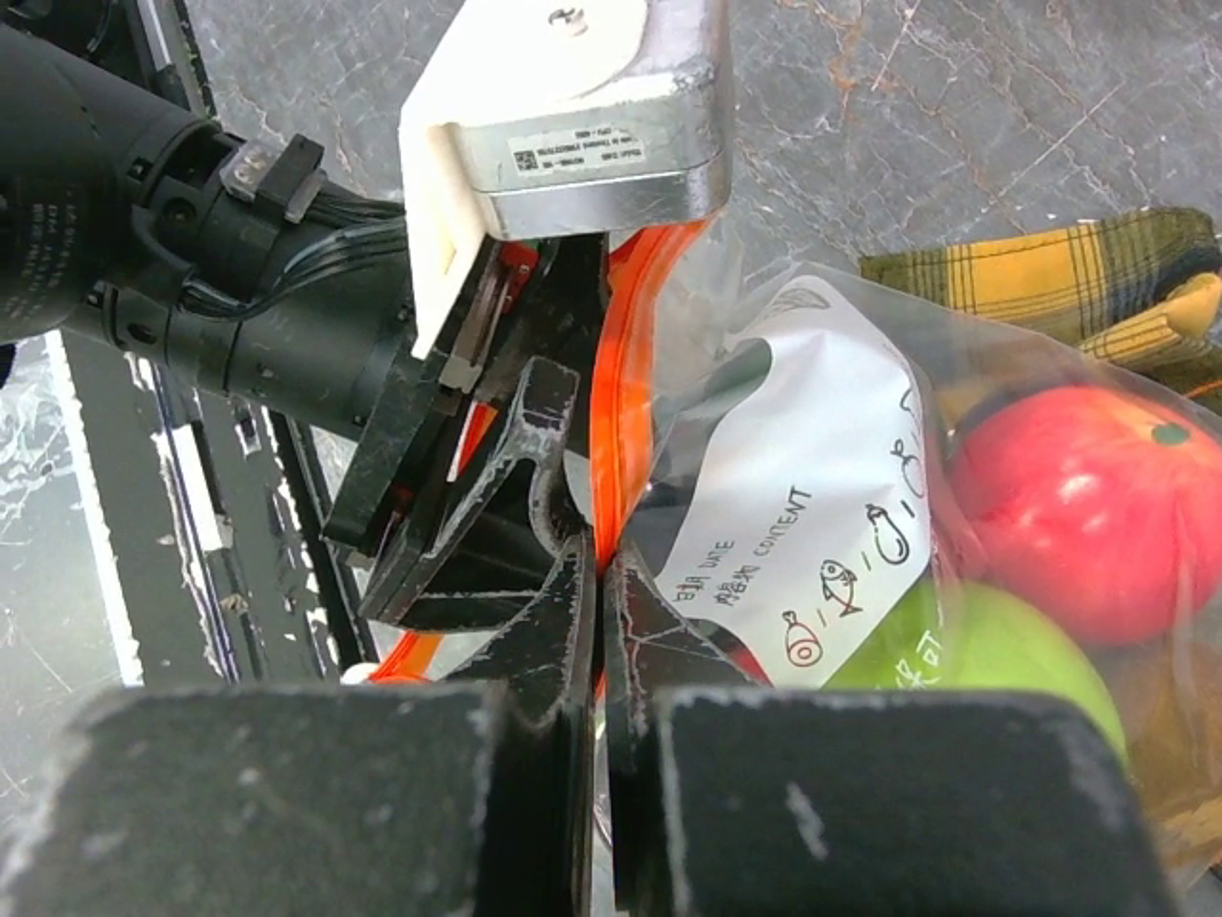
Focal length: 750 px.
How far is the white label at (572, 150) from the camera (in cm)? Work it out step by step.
True size ~ 2.0 cm
Edge pixels: (514, 157), (641, 142)
Apparent size = sqrt((641 - 514)**2 + (157 - 142)**2) = 128 px
Distance from the camera = focal length * true size / apparent size = 750 * 2.0 / 128 = 11.7 cm
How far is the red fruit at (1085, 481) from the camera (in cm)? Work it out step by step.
True size ~ 7.4 cm
Edge pixels: (1085, 388), (1085, 639)
Apparent size = 639 - 388 = 251 px
Distance from the camera = focal length * true size / apparent size = 750 * 7.4 / 251 = 22.1 cm
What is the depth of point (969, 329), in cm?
27.7
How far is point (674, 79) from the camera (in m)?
0.103
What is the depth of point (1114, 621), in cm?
20.2
